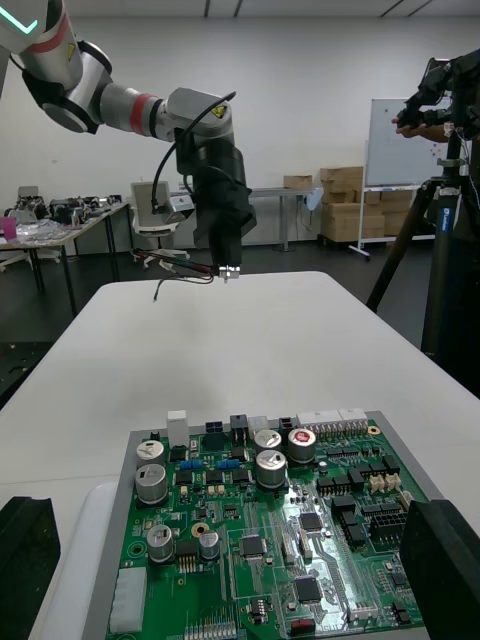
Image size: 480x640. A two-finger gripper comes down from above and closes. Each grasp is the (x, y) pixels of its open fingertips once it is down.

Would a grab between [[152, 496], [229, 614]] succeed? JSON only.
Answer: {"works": false, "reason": "blocked"}

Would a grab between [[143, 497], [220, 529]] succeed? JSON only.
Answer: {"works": false, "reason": "slips"}

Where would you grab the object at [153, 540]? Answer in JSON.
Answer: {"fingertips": [[139, 535], [229, 567]]}

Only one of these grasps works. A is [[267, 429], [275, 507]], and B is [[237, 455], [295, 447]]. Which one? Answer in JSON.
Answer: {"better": "A", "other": "blocked"}

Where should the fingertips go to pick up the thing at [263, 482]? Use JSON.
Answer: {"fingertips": [[215, 456], [322, 488]]}

